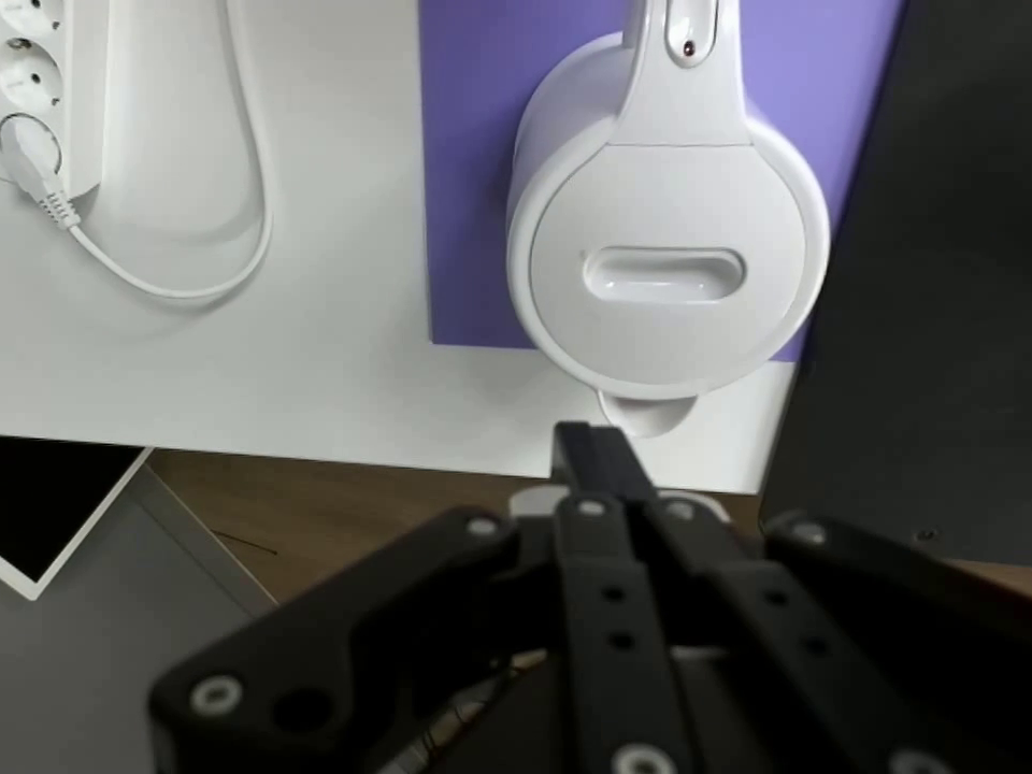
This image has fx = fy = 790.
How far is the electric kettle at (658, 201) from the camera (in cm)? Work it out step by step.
True size ≈ 10.9 cm
Endpoints: (507, 269), (790, 144)
Apparent size = √((790 − 507)² + (269 − 144)²) = 309 px
Depth = focal length × true size ÷ apparent size = 790 × 10.9 ÷ 309 = 27.9 cm
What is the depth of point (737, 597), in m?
0.097
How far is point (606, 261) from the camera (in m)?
0.305
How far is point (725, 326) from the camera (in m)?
0.312
